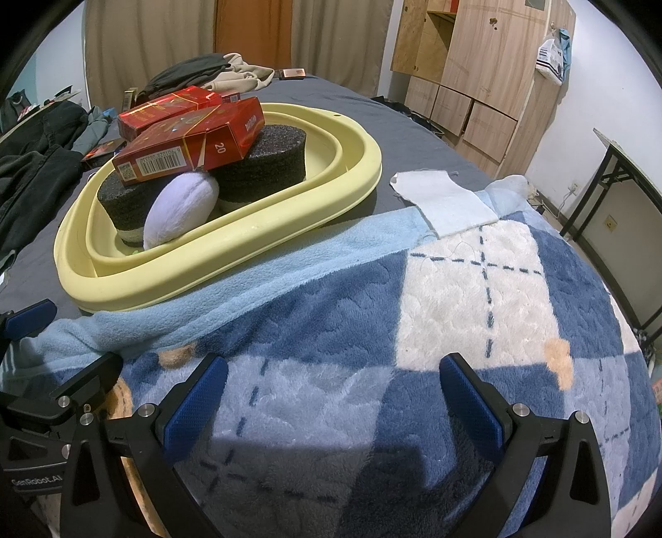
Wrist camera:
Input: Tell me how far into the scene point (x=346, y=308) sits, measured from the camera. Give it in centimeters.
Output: 10.8 cm
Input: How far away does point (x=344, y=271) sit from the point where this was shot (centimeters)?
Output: 12.0 cm
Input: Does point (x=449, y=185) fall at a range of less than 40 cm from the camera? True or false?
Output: true
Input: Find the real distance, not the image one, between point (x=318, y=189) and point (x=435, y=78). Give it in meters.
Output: 2.074 m
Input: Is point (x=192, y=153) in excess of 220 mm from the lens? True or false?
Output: false
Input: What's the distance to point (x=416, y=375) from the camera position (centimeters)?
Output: 9.1 cm
